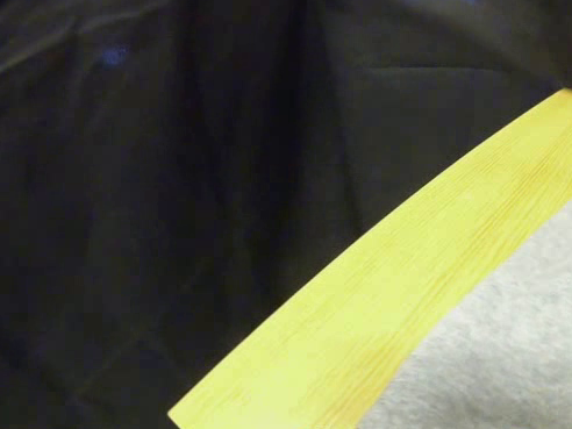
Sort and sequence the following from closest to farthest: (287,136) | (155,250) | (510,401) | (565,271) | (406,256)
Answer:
(510,401), (565,271), (406,256), (155,250), (287,136)

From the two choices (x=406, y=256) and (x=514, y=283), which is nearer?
(x=514, y=283)

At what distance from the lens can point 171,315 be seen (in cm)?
52.9

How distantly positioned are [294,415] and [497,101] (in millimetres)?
602

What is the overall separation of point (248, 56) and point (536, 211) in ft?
1.402

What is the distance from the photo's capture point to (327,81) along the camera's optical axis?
632 mm

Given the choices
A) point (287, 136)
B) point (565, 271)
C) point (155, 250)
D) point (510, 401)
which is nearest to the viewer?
point (510, 401)

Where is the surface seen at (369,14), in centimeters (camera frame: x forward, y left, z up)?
(52.4, -9.5, 37.8)

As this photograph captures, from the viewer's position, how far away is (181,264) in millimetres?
524

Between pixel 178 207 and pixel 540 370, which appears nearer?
pixel 540 370

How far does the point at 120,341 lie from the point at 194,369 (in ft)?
0.554

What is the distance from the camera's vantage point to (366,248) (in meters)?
0.233

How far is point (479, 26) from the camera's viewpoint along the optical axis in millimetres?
472

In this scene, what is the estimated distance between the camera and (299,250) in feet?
2.380

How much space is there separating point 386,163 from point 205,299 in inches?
17.17

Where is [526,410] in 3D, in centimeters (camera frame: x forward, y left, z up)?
(11.0, -9.6, -9.3)

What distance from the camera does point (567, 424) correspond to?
0.317ft

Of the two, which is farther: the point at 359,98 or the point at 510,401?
the point at 359,98

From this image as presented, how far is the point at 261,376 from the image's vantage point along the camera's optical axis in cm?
17.4

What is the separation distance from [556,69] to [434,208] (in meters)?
0.459

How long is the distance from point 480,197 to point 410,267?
3.98 inches

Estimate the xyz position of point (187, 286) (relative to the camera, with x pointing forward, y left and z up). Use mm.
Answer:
(542, 152, -113)

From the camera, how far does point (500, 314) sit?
0.512 ft
